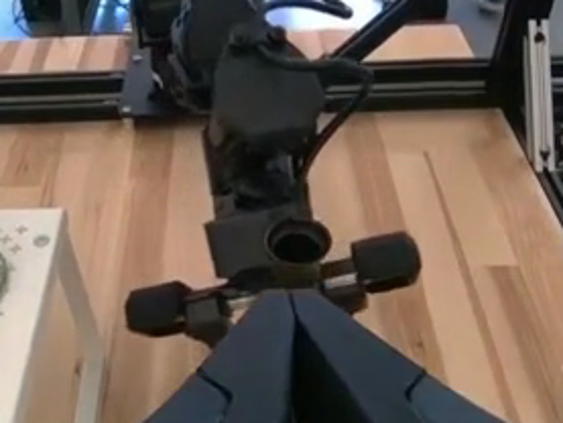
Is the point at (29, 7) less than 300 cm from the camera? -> yep
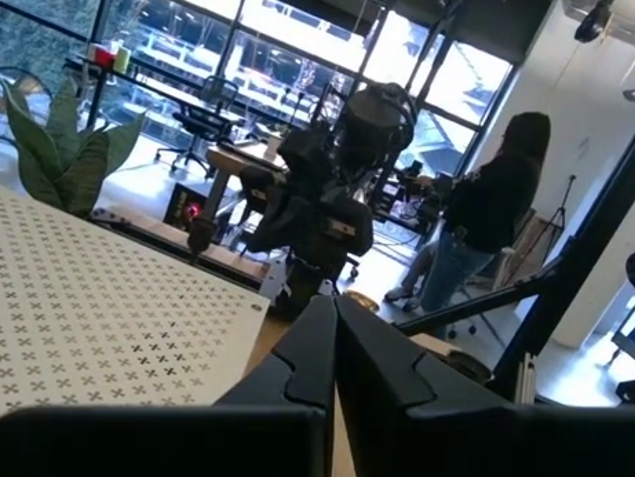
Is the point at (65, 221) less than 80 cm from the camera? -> yep
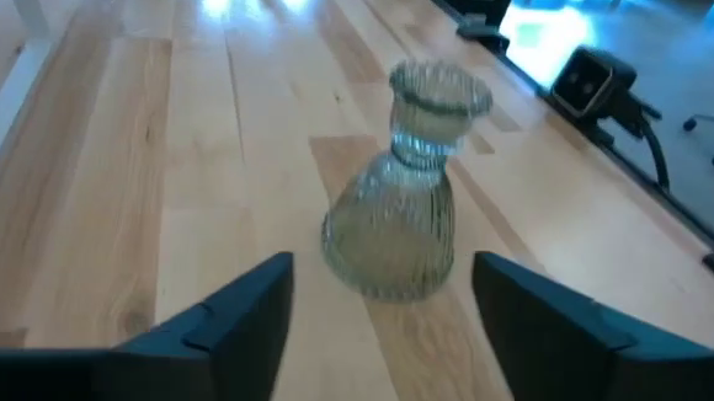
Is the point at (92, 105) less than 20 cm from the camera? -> nope
